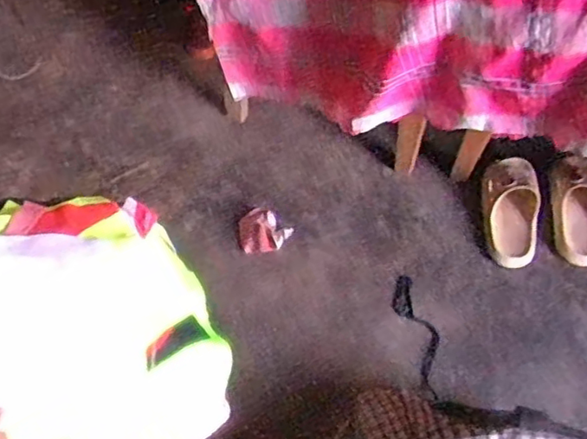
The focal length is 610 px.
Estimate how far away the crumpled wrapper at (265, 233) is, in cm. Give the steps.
Edges: (237, 231), (294, 231)
True span across the line of sight ≈ 10.0 cm
Apparent span = 294 - 237 = 57 px
Depth = focal length × true span / apparent span = 610 × 10.0 / 57 = 107.0 cm
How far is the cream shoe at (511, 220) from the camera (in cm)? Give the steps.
Edges: (511, 157), (511, 269)
True span across the line of sight ≈ 20.1 cm
Apparent span = 269 - 157 = 112 px
Depth = focal length × true span / apparent span = 610 × 20.1 / 112 = 109.5 cm
